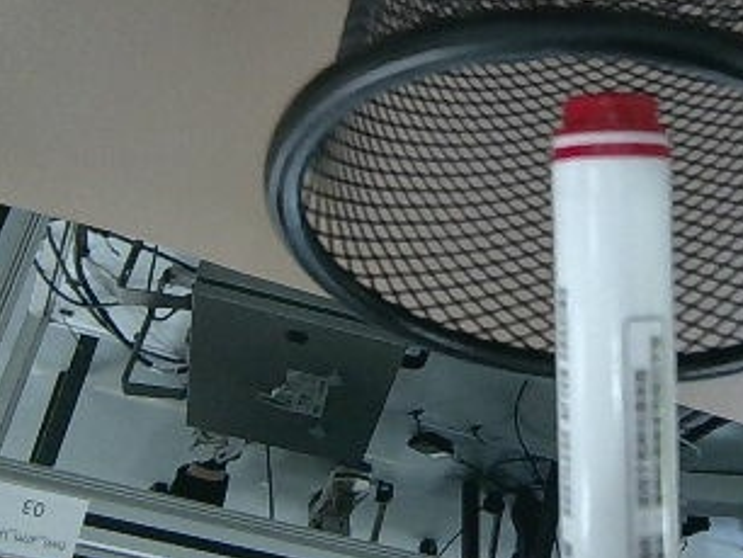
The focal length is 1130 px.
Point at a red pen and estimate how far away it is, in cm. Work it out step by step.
Pixel: (615, 430)
Edges: (557, 432), (676, 429)
Apparent size = √((676 − 557)² + (432 − 429)²) = 119 px
Physical size ≈ 1.5 cm
Distance from the camera = focal length × physical size / apparent size = 1130 × 1.5 / 119 = 14.2 cm
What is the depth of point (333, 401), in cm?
183.7
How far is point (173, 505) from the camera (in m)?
0.979
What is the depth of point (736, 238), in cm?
20.1
